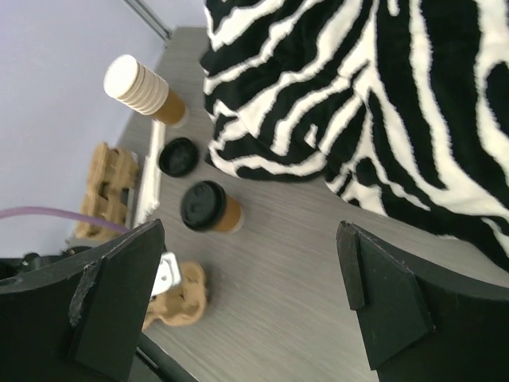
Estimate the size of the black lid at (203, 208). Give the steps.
True size ≈ 8.0 cm
Endpoints: (203, 181), (203, 230)
Apparent size = 230 − 181 = 49 px
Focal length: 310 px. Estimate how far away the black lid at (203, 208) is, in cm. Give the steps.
Depth = focal length × true size ÷ apparent size = 310 × 8.0 ÷ 49 = 50.6 cm
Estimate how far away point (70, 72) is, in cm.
75.5
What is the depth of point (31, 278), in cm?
7.6
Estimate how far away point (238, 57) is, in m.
0.459
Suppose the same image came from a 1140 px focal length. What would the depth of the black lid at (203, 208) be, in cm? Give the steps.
Depth = focal length × true size ÷ apparent size = 1140 × 8.0 ÷ 49 = 186.1 cm
